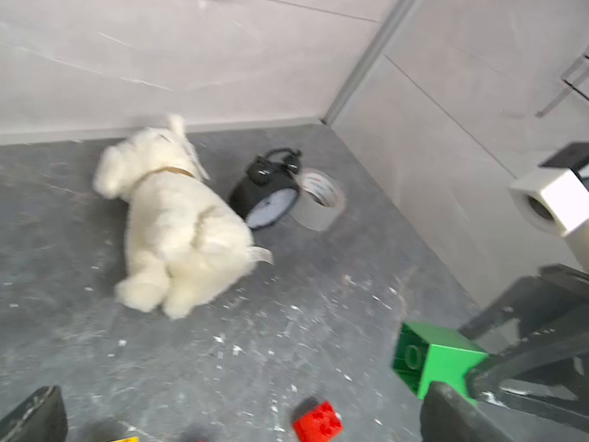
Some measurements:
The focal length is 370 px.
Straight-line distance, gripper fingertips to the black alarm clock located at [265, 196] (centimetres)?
41.1 centimetres
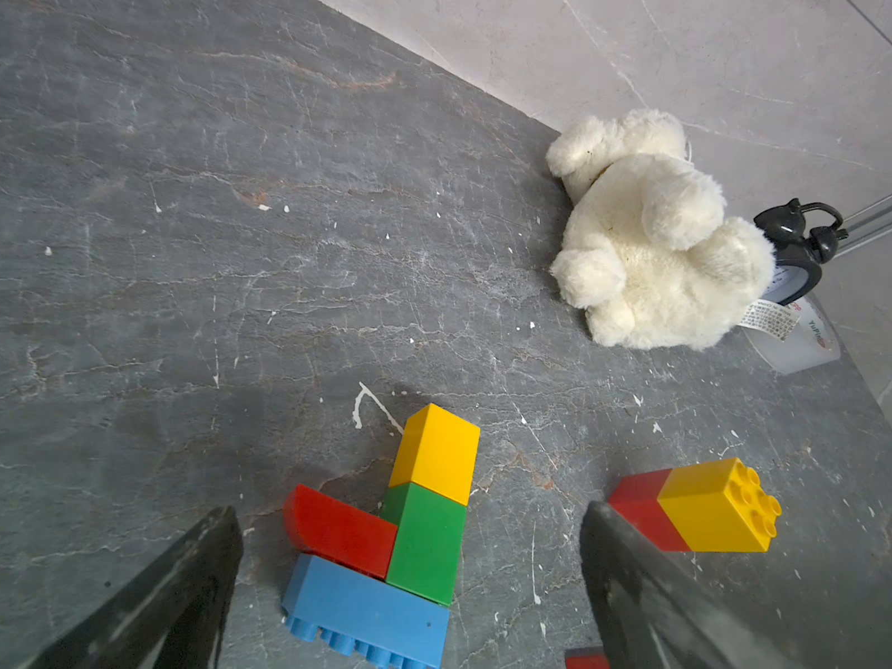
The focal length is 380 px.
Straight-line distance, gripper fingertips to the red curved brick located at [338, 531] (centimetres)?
7.3 centimetres
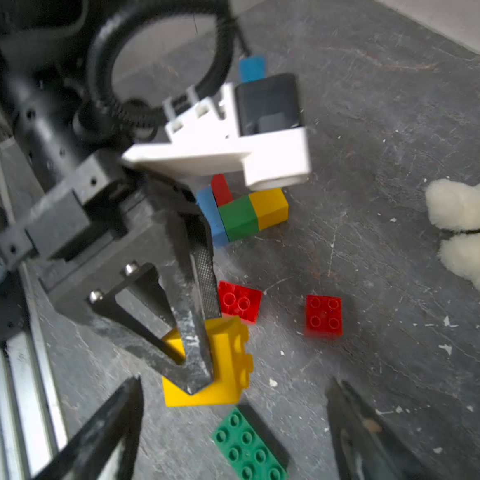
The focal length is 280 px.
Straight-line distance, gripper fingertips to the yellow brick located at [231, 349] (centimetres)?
4.2 centimetres
